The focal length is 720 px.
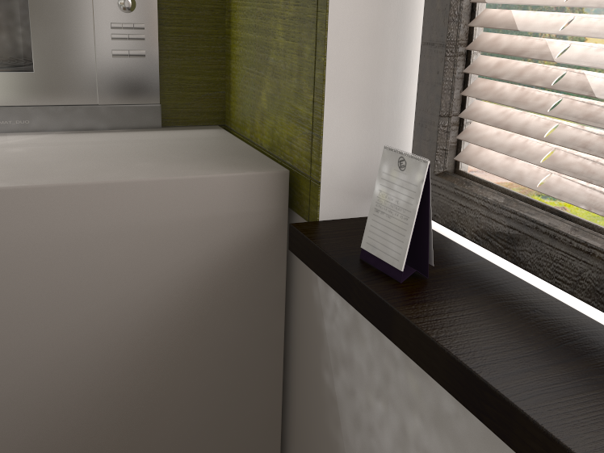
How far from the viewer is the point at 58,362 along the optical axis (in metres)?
1.24

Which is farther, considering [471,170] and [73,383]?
[471,170]

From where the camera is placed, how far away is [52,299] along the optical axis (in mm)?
1202

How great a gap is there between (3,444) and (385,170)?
81 centimetres

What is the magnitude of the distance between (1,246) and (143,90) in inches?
22.7

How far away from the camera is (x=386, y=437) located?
42.2 inches

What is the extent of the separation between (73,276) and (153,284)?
0.45 ft

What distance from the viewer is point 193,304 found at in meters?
1.30

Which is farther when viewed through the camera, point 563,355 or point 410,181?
point 410,181

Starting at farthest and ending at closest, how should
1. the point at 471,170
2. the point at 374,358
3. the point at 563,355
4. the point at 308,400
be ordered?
1. the point at 471,170
2. the point at 308,400
3. the point at 374,358
4. the point at 563,355

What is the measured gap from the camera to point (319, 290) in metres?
1.27

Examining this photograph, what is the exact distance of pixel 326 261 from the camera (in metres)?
1.09

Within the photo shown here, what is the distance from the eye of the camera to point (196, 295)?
4.26 feet

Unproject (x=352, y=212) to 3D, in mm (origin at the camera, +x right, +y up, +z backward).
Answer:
(89, 24, -1263)

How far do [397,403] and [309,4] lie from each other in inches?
25.9

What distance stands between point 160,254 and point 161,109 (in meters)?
0.51

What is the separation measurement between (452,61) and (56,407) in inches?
35.0

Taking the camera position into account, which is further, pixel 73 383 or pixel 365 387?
pixel 73 383

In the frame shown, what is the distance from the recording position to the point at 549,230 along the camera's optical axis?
928 mm

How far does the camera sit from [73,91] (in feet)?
5.07

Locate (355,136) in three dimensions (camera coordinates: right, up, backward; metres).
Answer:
(0.09, 0.15, -1.22)

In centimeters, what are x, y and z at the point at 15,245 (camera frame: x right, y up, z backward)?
(-46, -3, -115)

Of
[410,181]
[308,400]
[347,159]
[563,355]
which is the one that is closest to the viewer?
[563,355]
